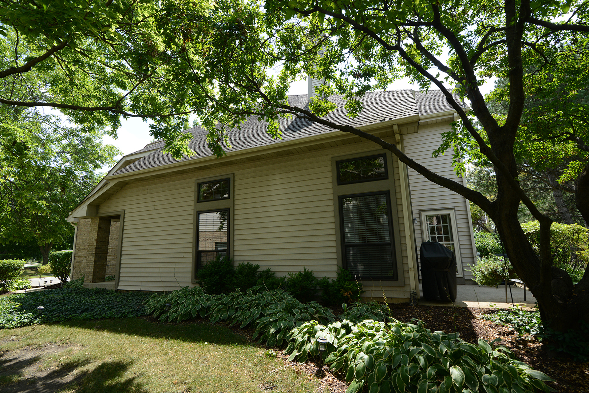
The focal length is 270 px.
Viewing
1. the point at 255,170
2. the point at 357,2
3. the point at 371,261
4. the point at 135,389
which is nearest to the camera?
the point at 135,389

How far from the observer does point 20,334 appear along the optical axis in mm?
5332

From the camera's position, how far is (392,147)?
14.3 ft

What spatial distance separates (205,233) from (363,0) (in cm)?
677

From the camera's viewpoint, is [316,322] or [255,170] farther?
[255,170]

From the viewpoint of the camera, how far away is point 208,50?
17.3 feet

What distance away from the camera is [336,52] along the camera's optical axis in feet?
19.1

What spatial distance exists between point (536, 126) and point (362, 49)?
4.19 meters

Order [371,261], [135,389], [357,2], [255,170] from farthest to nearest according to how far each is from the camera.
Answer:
[255,170] → [371,261] → [357,2] → [135,389]

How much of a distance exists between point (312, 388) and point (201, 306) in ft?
11.9

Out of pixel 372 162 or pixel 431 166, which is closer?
pixel 372 162

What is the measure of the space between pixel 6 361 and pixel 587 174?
29.1ft

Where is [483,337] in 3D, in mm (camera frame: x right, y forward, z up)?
(2743, 3863, -2055)

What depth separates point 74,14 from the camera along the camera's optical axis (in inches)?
144

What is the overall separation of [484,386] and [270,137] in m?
6.66

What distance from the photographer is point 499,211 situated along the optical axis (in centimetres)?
386

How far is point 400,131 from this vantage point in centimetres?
607

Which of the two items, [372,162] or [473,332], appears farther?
[372,162]

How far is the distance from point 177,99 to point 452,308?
7.59m

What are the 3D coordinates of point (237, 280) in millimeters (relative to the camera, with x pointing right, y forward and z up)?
(-1407, 6609, -2086)

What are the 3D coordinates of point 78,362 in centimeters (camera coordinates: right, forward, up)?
(-313, 386, -241)

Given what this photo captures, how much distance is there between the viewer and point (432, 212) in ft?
30.0

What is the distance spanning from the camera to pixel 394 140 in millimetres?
6293
